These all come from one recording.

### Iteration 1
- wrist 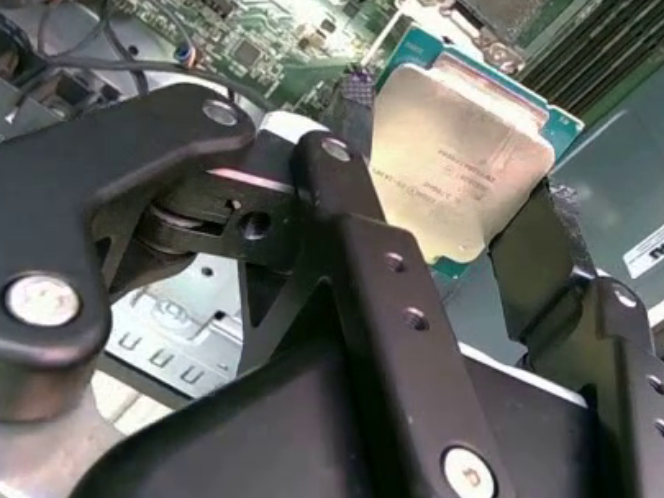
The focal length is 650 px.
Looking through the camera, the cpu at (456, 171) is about 0.145m away.
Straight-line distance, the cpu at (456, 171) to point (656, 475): 0.084m.
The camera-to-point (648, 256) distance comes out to 0.247m.
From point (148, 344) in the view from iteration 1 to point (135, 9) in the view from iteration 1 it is 0.174m.
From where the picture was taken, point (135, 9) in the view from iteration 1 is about 0.332m away.

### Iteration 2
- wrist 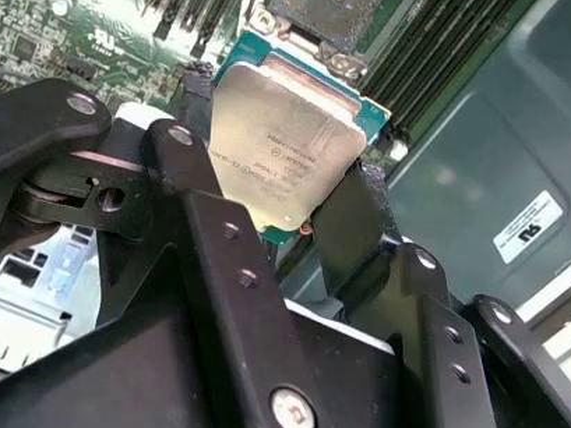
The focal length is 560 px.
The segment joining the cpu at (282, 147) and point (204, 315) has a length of 0.081m.
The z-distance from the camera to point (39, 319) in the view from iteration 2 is 0.298m.
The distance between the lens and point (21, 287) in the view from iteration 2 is 0.289m.
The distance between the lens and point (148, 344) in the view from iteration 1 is 0.357m.
